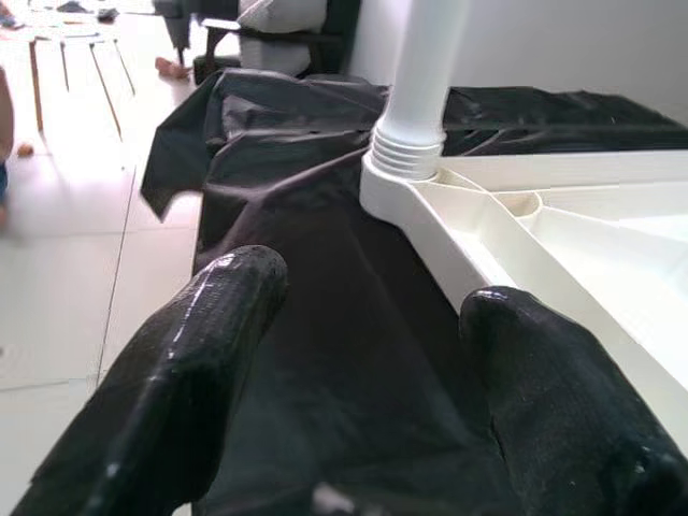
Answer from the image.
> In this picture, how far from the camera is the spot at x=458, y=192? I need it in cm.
28.8 cm or so.
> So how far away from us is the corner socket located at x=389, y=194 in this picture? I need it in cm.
Estimated at 30.5 cm.
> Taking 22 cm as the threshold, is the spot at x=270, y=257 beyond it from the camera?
No
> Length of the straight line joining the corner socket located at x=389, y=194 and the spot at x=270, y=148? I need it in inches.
That's roughly 6.7 in.
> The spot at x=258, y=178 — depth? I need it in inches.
It's roughly 14.7 in from the lens.
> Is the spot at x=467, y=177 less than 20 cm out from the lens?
No
